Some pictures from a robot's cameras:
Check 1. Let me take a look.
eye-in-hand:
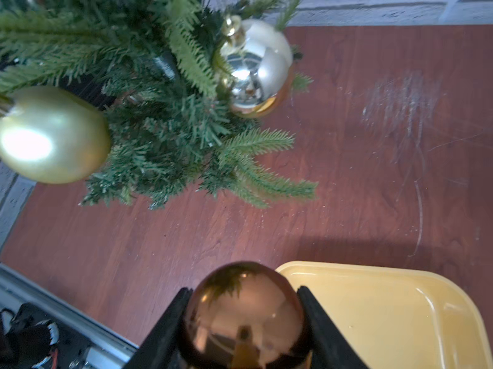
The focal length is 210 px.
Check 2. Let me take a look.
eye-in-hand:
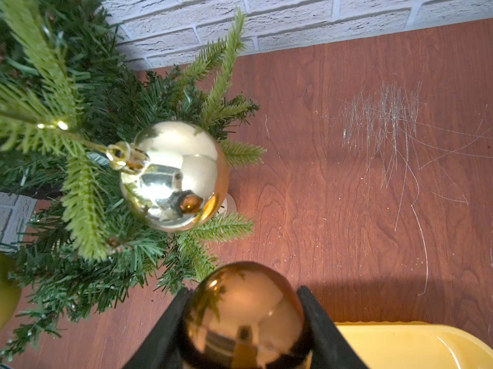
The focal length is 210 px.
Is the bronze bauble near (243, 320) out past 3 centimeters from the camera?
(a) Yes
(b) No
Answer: a
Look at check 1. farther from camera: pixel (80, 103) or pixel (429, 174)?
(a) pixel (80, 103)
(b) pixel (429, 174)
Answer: b
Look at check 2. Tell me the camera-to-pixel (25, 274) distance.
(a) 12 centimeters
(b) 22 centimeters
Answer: a
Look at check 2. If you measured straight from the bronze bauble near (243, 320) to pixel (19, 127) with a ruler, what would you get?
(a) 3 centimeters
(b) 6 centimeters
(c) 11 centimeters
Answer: c
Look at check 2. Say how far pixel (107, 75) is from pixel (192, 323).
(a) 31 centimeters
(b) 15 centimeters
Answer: b
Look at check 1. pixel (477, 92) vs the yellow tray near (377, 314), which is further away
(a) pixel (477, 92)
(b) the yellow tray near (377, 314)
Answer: a
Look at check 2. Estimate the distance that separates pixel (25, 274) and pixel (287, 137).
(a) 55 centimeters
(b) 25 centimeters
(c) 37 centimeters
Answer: c
